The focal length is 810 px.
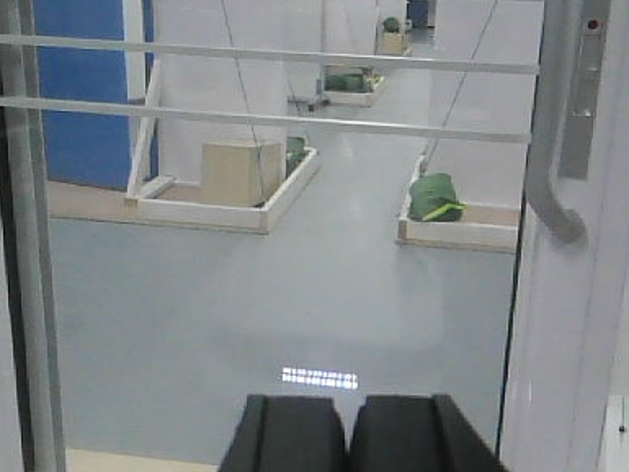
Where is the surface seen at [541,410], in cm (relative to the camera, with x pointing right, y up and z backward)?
(25.4, -19.6, -89.8)

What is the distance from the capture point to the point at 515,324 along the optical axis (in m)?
0.909

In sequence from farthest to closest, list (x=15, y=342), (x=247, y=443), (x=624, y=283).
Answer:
(x=15, y=342)
(x=624, y=283)
(x=247, y=443)

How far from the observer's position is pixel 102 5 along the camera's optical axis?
84.0cm

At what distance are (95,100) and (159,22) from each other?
13.2cm

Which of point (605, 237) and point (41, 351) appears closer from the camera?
point (605, 237)

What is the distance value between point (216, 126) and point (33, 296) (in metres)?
0.362

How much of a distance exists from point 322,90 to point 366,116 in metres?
0.057

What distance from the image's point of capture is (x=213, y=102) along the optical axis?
2.911 feet

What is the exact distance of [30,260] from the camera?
1.048 meters

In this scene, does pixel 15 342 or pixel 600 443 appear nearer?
pixel 600 443

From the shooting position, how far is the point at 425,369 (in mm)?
987

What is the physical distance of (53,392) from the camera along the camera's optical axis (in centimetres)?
111.9

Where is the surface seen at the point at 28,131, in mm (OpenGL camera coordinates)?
(-321, 118, -933)

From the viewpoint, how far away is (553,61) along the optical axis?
768 millimetres

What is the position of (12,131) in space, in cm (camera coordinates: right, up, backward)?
(-34.5, 12.0, -94.9)

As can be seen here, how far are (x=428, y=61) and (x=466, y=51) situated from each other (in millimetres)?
40

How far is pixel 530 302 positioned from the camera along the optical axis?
0.876 meters

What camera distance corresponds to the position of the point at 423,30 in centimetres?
81.0

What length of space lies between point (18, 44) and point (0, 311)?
37.5 centimetres

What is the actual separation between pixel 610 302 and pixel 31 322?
2.364ft

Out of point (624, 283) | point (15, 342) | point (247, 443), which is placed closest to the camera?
point (247, 443)

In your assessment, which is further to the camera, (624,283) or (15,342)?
(15,342)
